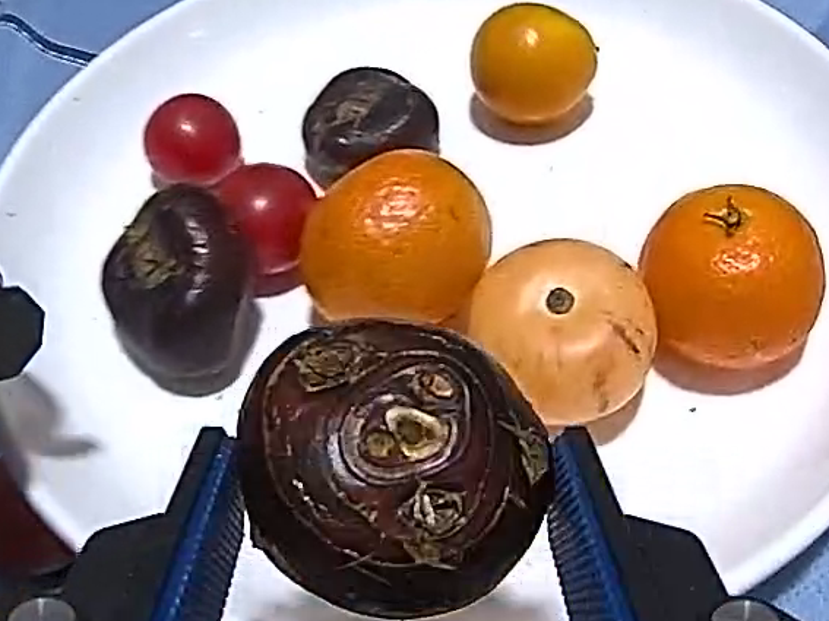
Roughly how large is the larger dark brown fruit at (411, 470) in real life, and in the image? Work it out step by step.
Actual span ~ 3.9 cm
Endpoints: (243, 475), (547, 466)
Span in the image = sqrt((547 - 243)**2 + (475 - 466)**2) = 304 px
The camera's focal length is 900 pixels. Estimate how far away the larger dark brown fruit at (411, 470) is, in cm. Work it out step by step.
Distance from the camera = focal length * actual span / span in the image = 900 * 3.9 / 304 = 11.5 cm
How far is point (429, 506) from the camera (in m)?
0.105
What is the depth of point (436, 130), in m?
0.260
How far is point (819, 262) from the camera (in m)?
0.191
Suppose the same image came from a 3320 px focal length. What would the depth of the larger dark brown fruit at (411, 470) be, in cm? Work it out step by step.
Distance from the camera = focal length * actual span / span in the image = 3320 * 3.9 / 304 = 42.6 cm
